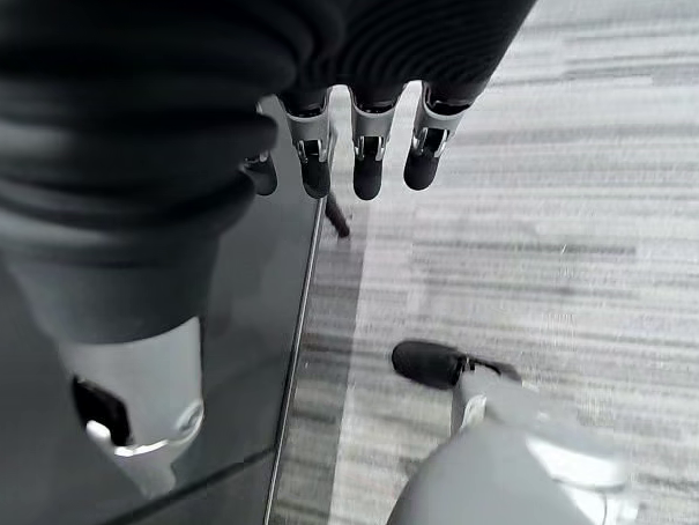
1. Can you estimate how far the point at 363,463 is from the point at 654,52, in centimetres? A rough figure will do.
84 centimetres
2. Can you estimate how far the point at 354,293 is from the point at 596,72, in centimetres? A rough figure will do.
57 centimetres
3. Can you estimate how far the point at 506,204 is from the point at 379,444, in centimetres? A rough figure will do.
45 centimetres
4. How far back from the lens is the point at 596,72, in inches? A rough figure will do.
26 inches
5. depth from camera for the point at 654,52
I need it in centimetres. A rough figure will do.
65 centimetres
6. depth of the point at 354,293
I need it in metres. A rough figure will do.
0.65 metres
